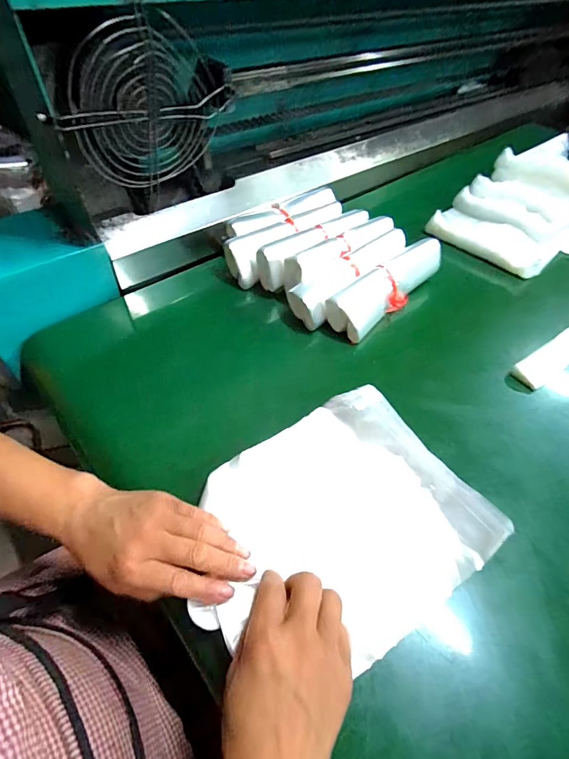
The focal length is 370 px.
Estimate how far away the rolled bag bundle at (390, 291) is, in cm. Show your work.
Edge pixels: (333, 329), (439, 241)
Real span ~ 19.5 cm
Span in the image = sqrt((439 - 333)**2 + (329 - 241)**2) = 138 px
Distance = focal length * real span / span in the image = 370 * 19.5 / 138 = 52.3 cm
